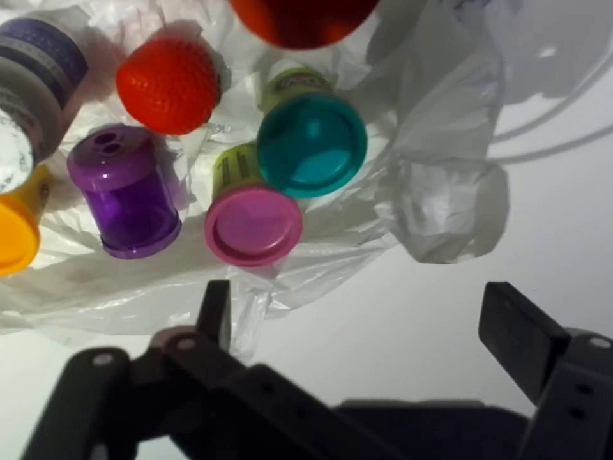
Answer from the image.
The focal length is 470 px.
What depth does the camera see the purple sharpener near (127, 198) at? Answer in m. 0.238 m
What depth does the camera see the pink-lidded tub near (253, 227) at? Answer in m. 0.232 m
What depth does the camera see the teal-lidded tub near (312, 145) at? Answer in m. 0.211 m
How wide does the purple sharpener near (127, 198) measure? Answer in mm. 40 mm
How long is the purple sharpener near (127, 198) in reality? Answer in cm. 7.1 cm
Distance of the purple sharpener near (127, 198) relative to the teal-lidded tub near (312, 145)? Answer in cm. 9.8 cm
